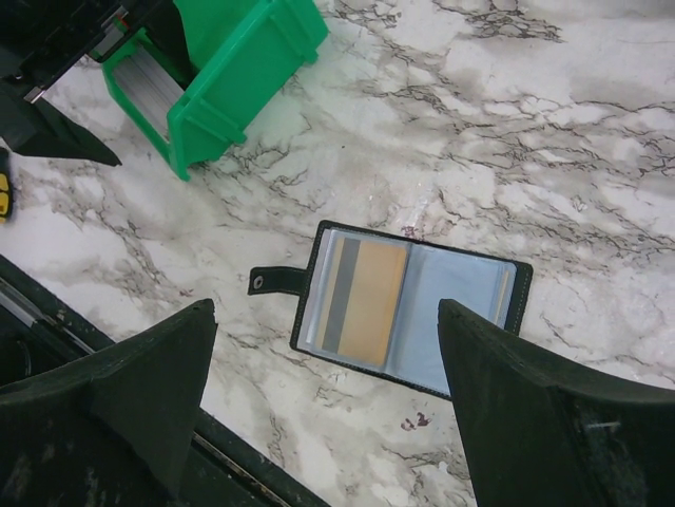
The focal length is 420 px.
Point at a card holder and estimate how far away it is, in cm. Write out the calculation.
Location: (371, 287)
Endpoints: (370, 373), (399, 237)
Size in the image = √((399 − 370)² + (373 − 237)²) = 139 px
Physical size ≈ 10.0 cm
Distance from the camera = focal length × physical size ÷ size in the image = 420 × 10.0 ÷ 139 = 30.2 cm
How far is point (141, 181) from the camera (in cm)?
38.6
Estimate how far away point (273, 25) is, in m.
0.285
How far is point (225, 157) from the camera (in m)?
0.361
